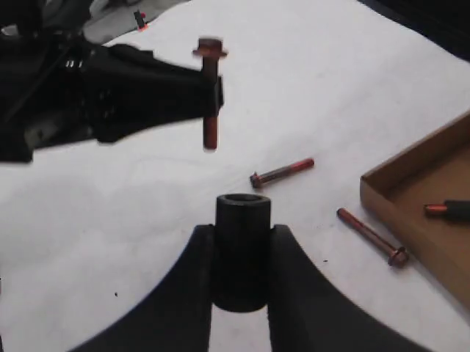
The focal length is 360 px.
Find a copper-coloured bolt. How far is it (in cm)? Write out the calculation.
Position in the image: (258, 180)
Edge pixels: (251, 182), (314, 165)
Apparent span = sqrt((314 - 251)^2 + (182 - 165)^2) = 65 px
Real span: about 7.2 cm
Depth = focal length * real span / apparent span = 360 * 7.2 / 65 = 39.9 cm
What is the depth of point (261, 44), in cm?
55.4
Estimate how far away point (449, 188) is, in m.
0.344
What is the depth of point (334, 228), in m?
0.346
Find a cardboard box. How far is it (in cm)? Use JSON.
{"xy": [428, 174], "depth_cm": 35.7}
